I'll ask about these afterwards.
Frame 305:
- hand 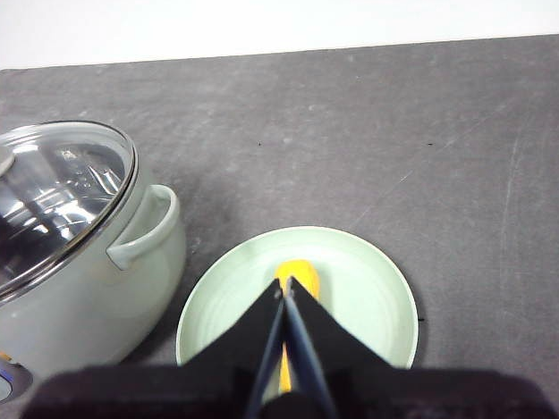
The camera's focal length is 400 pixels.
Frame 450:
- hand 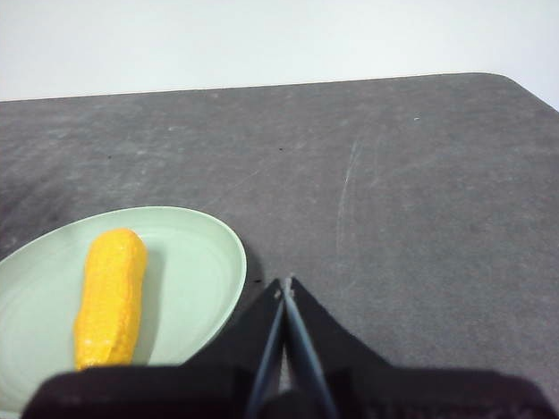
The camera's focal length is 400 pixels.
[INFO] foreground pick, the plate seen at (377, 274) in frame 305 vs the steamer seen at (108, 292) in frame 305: The steamer
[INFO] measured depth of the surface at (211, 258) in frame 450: 13 in
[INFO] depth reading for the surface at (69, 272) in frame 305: 11 in
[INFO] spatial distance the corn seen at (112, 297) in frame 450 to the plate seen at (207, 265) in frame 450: 3 in
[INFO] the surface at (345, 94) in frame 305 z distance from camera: 24 in
